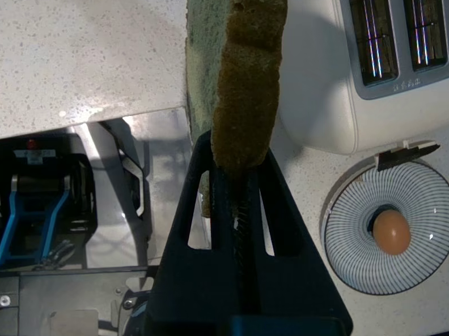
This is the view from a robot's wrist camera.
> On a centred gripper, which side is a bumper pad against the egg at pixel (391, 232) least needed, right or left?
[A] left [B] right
[A] left
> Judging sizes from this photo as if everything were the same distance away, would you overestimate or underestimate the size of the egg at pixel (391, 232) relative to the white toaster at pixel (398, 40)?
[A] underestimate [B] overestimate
[A] underestimate
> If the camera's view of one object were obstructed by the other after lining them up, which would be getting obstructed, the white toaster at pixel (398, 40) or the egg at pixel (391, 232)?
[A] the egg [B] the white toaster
[A] the egg
